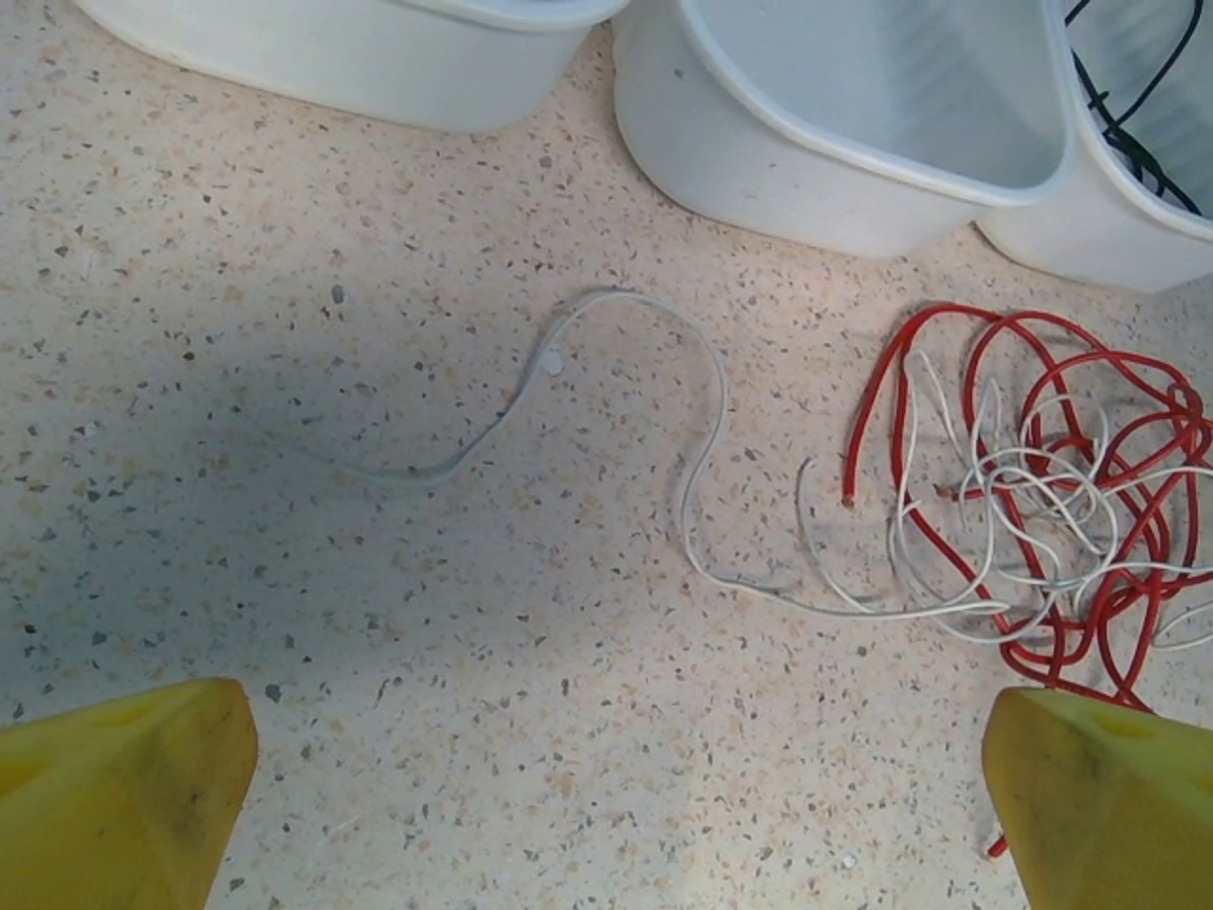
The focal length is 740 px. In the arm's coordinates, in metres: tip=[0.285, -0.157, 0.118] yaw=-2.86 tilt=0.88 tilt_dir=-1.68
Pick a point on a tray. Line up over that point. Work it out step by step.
Tray: at (1138, 254)
Spot straight below the gripper: (438, 710)
Gap right in the picture ≈ 0.267 m
Gap up in the picture ≈ 0.181 m
Picture right, in the arm's axes = (cos(yaw), sin(yaw)) = (cos(-2.86), sin(-2.86)) = (-0.961, -0.278)
Picture up, in the arm's axes = (-sin(yaw), cos(yaw)) = (0.278, -0.961)
Move = gap right × picture right + gap up × picture up = 0.267 × (-0.961, -0.278) + 0.181 × (0.278, -0.961) = (-0.206, -0.248) m
Goal = tip + move = (0.285, -0.157) + (-0.206, -0.248) = (0.079, -0.405) m
Length of the move = √((-0.206)² + (-0.248)²) = 0.322 m
Lined up before the move (within 0.02 m)? 0.322 ≥ 0.02, so no
